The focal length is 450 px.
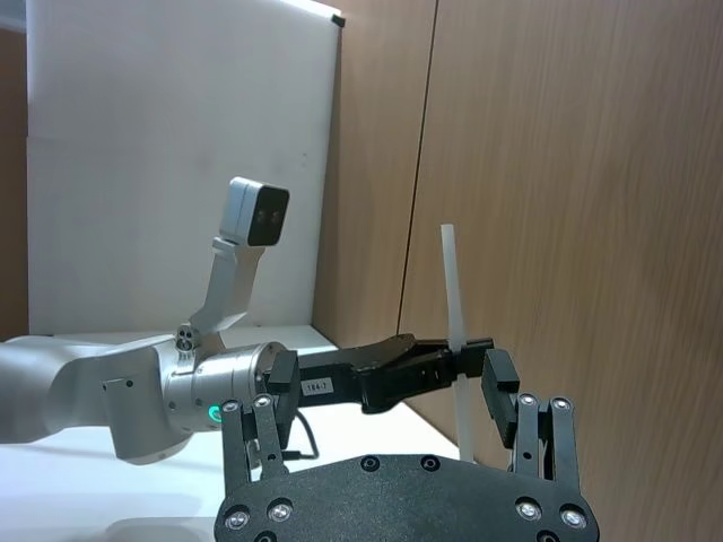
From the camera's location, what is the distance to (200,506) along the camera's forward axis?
399 mm

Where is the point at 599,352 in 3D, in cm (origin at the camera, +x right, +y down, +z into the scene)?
(20.8, 7.3, 38.7)

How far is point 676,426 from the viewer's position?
0.33m

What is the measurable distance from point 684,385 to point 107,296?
809 millimetres

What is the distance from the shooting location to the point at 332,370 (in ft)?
0.87

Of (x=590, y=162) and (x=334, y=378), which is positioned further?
(x=590, y=162)

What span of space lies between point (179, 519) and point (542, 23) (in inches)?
22.75

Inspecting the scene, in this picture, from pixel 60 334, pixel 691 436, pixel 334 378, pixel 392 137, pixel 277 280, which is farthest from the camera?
pixel 277 280

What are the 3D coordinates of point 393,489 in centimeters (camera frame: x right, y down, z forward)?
(0.7, 5.1, 10.4)

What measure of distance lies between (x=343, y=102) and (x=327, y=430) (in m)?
0.57

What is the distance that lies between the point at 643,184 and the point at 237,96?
26.17 inches

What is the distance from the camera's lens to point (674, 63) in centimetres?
33.7

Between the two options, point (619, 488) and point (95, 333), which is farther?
point (95, 333)

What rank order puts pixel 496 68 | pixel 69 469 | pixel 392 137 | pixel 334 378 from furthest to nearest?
pixel 392 137 → pixel 496 68 → pixel 69 469 → pixel 334 378

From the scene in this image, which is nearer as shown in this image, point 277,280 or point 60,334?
point 60,334

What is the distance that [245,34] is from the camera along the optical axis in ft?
2.52

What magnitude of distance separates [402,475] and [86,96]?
2.618 ft

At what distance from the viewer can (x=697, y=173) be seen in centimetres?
32.2

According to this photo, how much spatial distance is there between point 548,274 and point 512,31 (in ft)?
0.88

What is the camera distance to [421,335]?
0.62 meters

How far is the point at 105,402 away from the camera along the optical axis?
297 mm

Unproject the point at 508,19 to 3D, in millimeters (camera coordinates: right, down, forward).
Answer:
(160, -273, 482)

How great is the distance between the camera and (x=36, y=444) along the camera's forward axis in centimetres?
45.4
